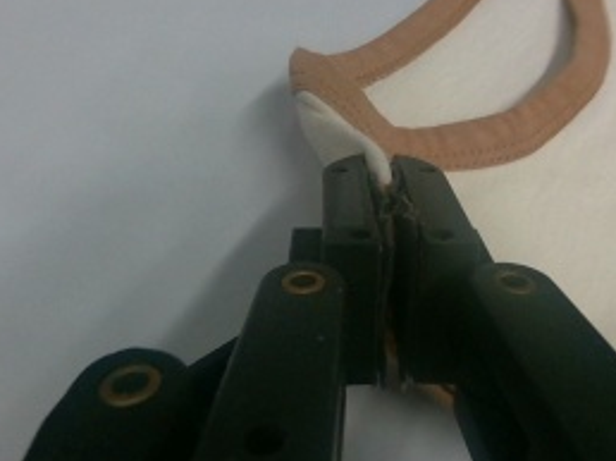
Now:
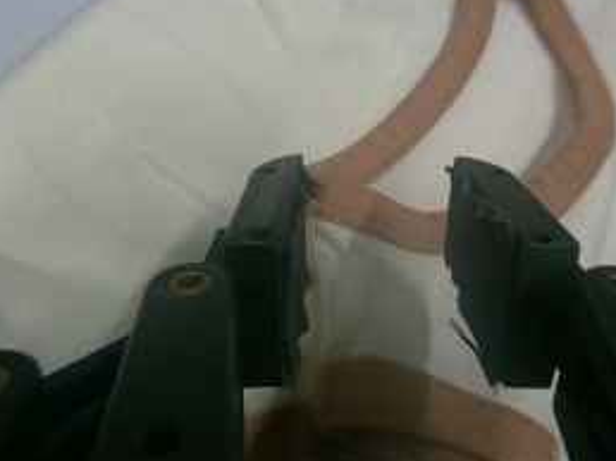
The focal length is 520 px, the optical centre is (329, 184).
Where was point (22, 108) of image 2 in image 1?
hidden
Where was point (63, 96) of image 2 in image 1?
hidden
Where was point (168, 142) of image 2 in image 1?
hidden
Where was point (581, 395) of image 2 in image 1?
on the gripper
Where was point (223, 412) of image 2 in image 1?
on the gripper
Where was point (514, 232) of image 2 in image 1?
on the gripper
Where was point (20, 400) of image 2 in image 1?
on the gripper
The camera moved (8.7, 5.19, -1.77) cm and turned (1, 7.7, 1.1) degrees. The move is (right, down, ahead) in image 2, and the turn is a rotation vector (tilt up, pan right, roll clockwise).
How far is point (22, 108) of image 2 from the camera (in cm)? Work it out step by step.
Same point in image 1: hidden, so can't triangulate
Depth by eye ≈ 13.2 cm
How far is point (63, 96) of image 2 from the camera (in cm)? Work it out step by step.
Same point in image 1: hidden, so can't triangulate
Depth by eye ≈ 13.6 cm
